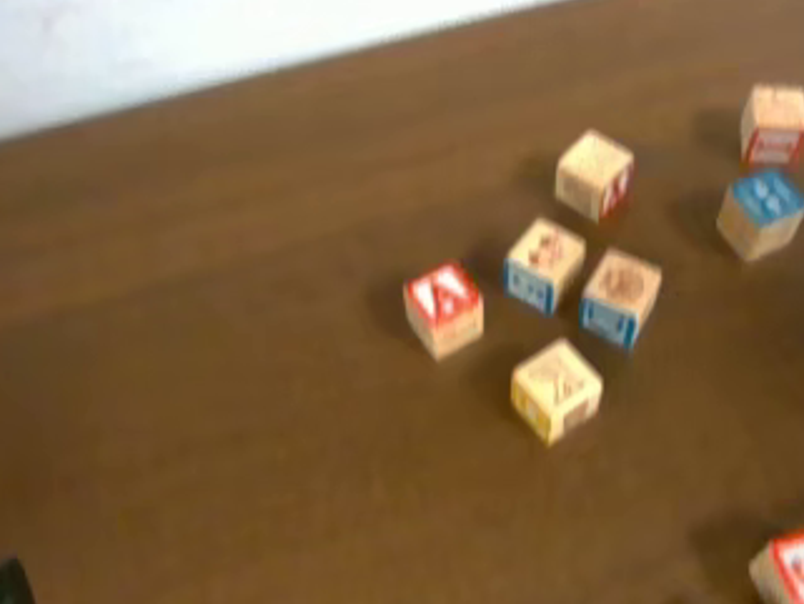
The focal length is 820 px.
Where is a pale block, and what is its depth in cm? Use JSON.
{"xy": [557, 387], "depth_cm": 37.3}
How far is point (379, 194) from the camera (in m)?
0.488
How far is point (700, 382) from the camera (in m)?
0.405
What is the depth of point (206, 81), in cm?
55.6
